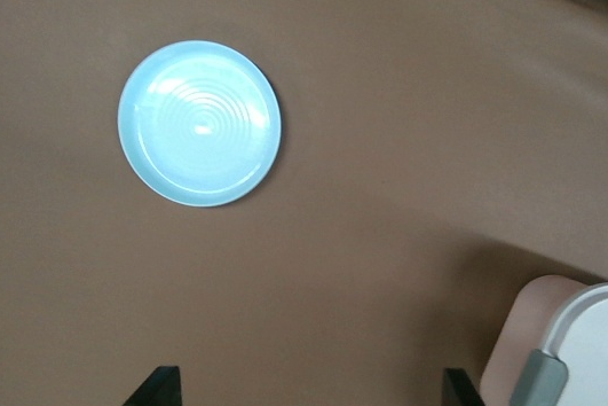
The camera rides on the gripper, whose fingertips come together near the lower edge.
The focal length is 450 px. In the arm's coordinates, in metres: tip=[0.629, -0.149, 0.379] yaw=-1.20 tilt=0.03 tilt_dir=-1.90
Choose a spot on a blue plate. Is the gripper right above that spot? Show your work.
Blue plate: pixel (199, 122)
Spot straight below the gripper: (324, 243)
Offset right in the image ≈ -0.142 m
Offset up in the image ≈ 0.146 m
Image right, in the arm's axes = (cos(yaw), sin(yaw)) = (cos(-1.20), sin(-1.20)) = (0.362, -0.932)
Image up, in the arm's axes = (-sin(yaw), cos(yaw)) = (0.932, 0.362)
Move = offset right × image right + offset up × image up = -0.142 × (0.362, -0.932) + 0.146 × (0.932, 0.362) = (0.085, 0.185) m
Target = tip + move = (0.629, -0.149) + (0.085, 0.185) = (0.714, 0.036) m
Length of the move = √(0.085² + 0.185²) = 0.204 m
Lined up (within 0.02 m)? 0.204 ≥ 0.02, so no
